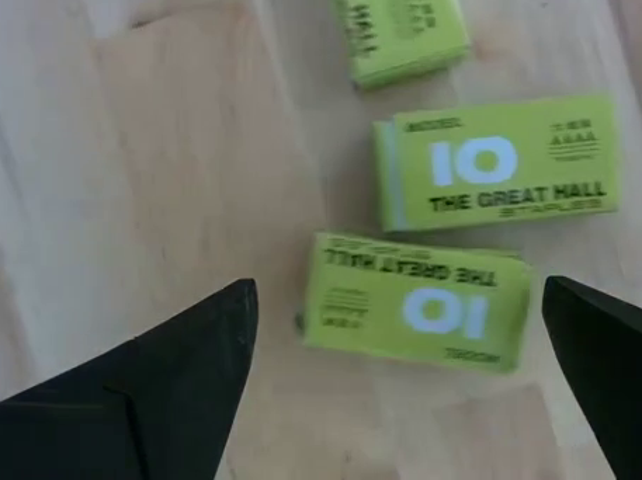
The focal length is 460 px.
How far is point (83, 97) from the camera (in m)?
0.12
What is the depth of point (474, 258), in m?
0.10
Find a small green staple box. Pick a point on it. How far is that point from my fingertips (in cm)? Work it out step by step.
Where the fingertips would meet: at (415, 305), depth ≈ 10.9 cm
Small green staple box: at (482, 164), depth ≈ 10.5 cm
Ahead = object depth − fingertip depth = 10.5 − 10.9 = -0.4 cm
Right of the fingertips ≈ 1.5 cm
Down from the fingertips ≈ -3.3 cm
Straight-line distance = √(ahead² + right² + down²) = √((-0.4)² + 1.5² + (-3.3)²) = 3.6 cm
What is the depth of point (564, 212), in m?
0.10
